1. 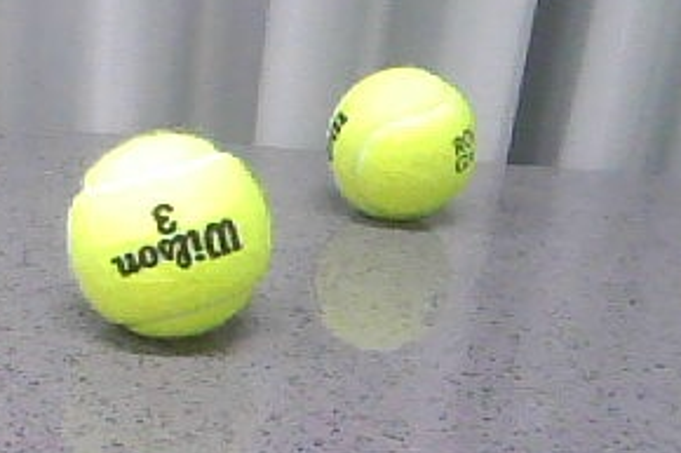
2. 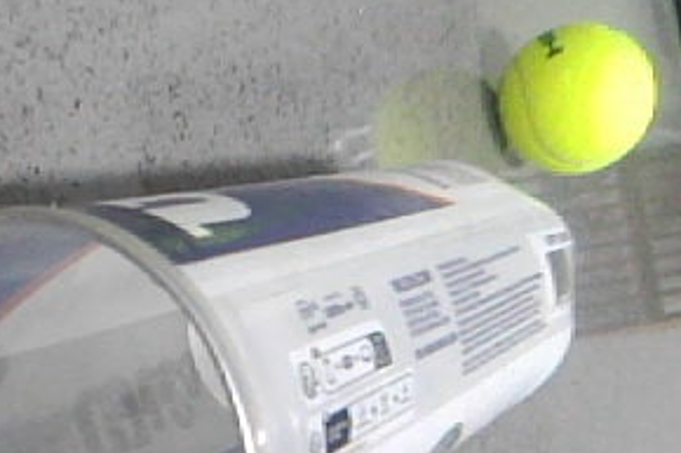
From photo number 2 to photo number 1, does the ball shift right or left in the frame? Left
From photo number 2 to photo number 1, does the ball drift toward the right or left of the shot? Left
